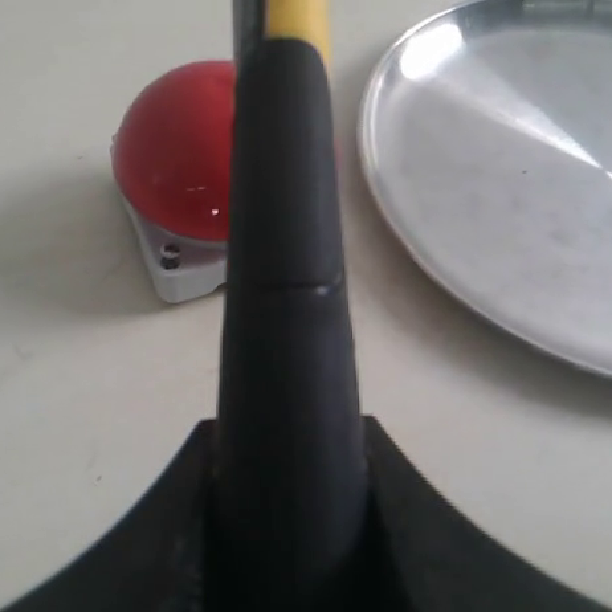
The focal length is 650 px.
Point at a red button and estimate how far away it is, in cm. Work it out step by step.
Location: (176, 164)
Opposite edges: (163, 299), (175, 69)
Apparent size = √((175 − 163)² + (299 − 69)²) = 230 px
Real size ≈ 9.8 cm
Distance = focal length × real size / apparent size = 650 × 9.8 / 230 = 27.7 cm
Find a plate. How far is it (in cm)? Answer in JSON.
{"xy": [546, 199], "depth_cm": 33.2}
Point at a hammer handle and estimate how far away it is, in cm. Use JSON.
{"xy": [284, 305], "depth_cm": 9.0}
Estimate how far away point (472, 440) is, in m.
0.265
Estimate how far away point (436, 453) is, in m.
0.261
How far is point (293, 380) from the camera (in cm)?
8.5
